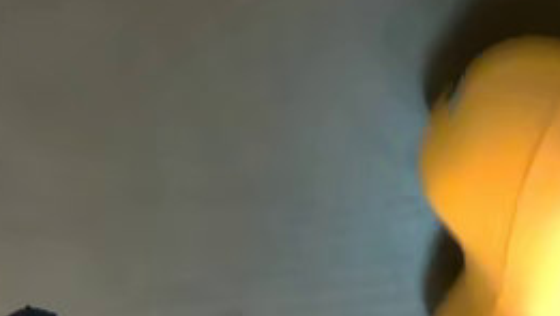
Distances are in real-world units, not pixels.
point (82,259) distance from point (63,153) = 4.0 centimetres
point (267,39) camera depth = 22.7 centimetres
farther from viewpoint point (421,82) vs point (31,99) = Point (31,99)
